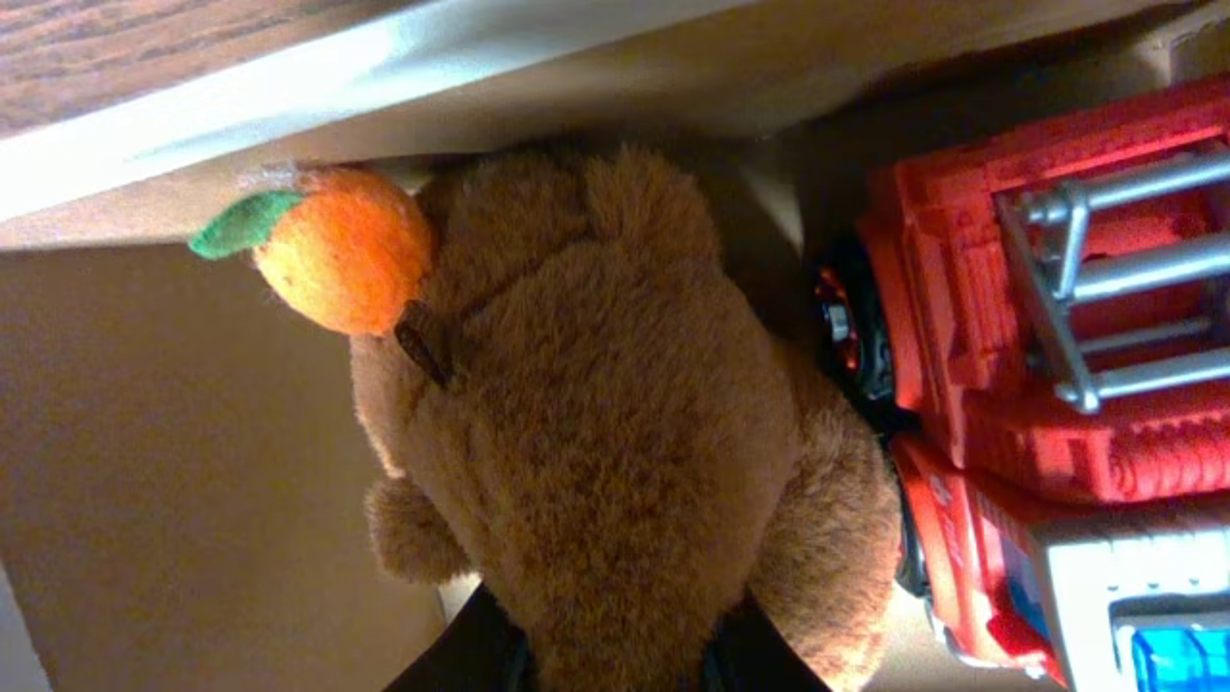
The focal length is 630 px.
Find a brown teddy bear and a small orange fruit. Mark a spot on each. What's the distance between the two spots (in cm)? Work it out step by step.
Brown teddy bear: pixel (615, 444), depth ≈ 7.6 cm
Small orange fruit: pixel (344, 250), depth ≈ 8.4 cm
Gap in the image plane ≈ 4.4 cm
Depth gap = 8.4 − 7.6 = 0.8 cm
Straight-line distance = √(gap in the image plane² + depth gap²) = √(4.4² + 0.8²) = 4.5 cm
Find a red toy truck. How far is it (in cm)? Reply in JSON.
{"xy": [1040, 327], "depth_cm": 8.0}
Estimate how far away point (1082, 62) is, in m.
0.118
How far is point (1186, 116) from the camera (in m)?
0.075
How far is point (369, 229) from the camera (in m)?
0.085
